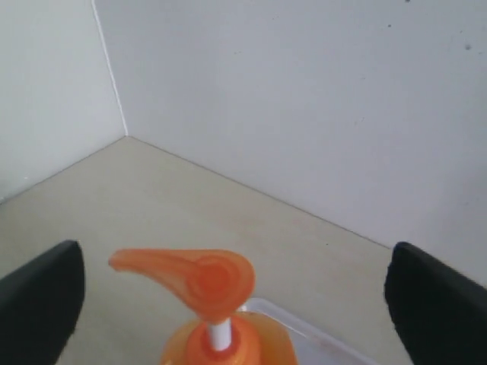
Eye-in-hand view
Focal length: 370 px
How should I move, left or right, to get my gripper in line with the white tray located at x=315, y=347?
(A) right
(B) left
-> (A) right
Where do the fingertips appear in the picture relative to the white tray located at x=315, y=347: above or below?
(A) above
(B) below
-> (A) above
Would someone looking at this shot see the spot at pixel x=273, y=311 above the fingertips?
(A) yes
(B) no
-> (B) no
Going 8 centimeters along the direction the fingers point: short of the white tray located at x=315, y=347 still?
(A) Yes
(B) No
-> (A) Yes
